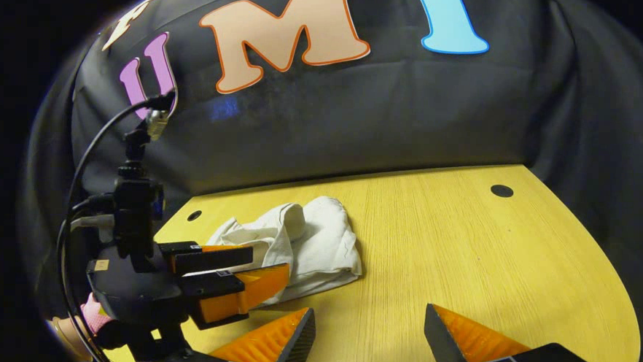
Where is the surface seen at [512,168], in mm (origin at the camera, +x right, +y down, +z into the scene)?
(516, -61, 486)

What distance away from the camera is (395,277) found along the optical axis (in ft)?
0.991

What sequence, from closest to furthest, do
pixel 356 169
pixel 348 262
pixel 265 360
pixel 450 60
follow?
pixel 265 360, pixel 348 262, pixel 450 60, pixel 356 169

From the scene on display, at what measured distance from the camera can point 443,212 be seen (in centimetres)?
41.0

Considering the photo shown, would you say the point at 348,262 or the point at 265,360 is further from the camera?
the point at 348,262

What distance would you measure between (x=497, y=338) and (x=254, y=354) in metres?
0.125

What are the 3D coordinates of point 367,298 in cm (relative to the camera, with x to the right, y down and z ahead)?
(5.9, 18.4, 28.1)

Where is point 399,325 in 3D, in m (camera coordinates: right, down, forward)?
(0.090, 0.201, 0.224)

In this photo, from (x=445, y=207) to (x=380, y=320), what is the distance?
293 mm

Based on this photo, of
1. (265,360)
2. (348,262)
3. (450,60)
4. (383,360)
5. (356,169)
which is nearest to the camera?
(265,360)

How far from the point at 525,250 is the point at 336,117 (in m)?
0.507

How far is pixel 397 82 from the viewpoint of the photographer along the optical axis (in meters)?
0.469

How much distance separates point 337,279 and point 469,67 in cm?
56.7

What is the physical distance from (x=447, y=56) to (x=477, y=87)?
10.9cm

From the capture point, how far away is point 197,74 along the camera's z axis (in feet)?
1.648

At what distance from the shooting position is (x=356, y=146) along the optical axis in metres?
0.578

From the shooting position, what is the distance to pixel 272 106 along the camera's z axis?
1.816ft

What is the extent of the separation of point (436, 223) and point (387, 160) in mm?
250

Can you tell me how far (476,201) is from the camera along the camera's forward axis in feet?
1.348

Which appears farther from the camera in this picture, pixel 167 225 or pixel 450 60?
pixel 167 225

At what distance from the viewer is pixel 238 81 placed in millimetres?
511

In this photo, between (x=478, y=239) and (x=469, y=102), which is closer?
(x=478, y=239)

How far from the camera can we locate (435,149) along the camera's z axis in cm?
53.3
